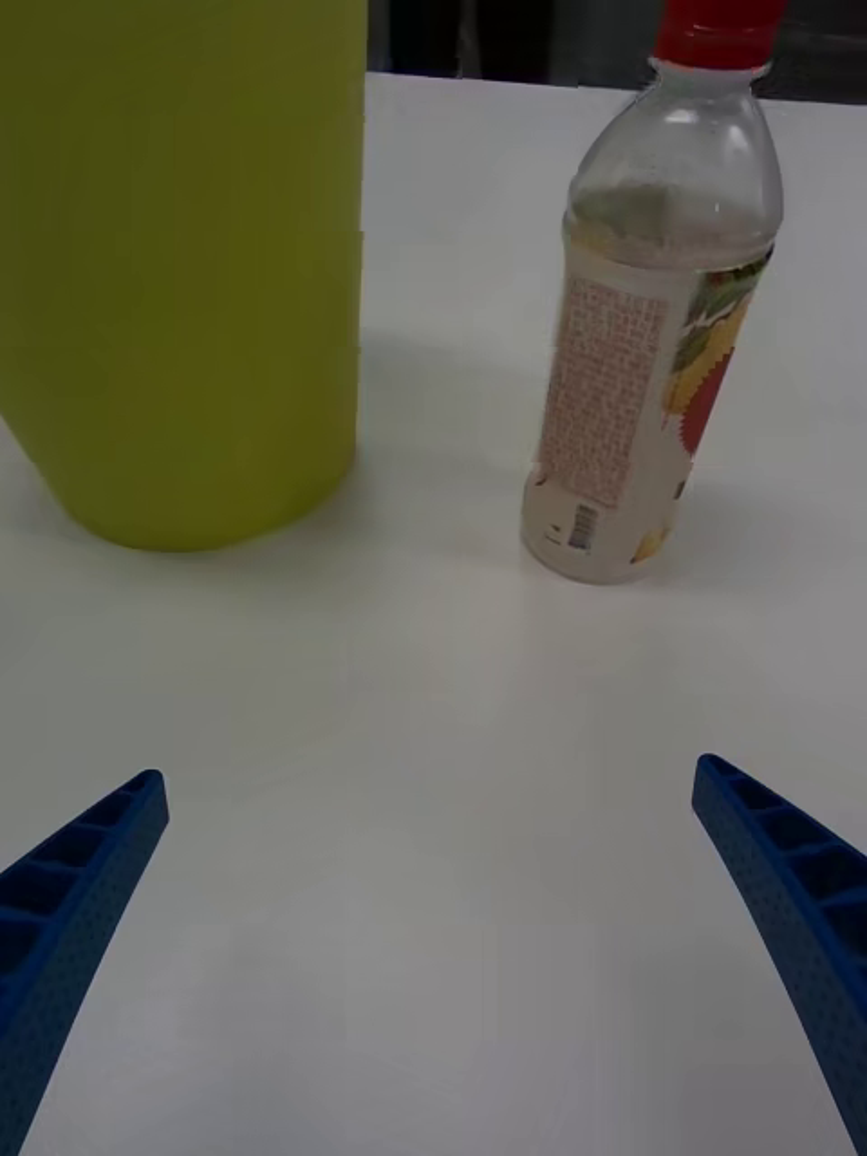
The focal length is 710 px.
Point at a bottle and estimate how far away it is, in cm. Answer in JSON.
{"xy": [669, 230], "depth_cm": 21.0}
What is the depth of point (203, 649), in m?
0.289
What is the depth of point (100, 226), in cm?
20.4
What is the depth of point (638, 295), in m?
0.224
